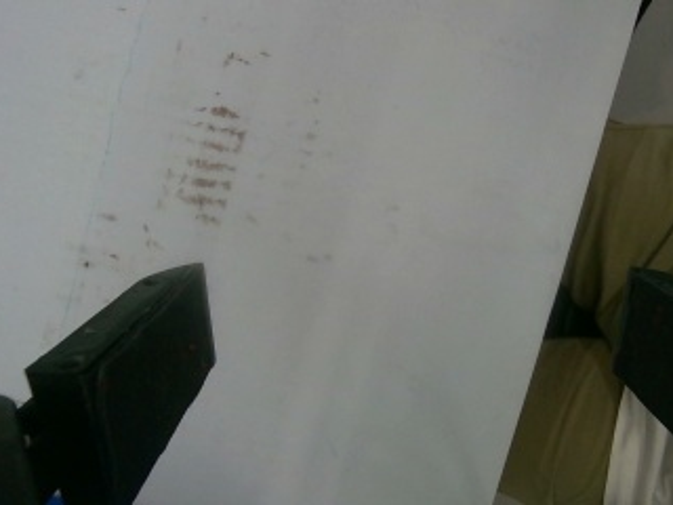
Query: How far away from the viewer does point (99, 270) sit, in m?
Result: 0.29 m.
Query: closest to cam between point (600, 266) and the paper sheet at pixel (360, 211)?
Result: The paper sheet at pixel (360, 211).
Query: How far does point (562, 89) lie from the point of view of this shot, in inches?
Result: 11 in.
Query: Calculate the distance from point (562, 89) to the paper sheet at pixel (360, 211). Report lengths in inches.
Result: 6 in.
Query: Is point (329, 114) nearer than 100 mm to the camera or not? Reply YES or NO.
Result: NO.
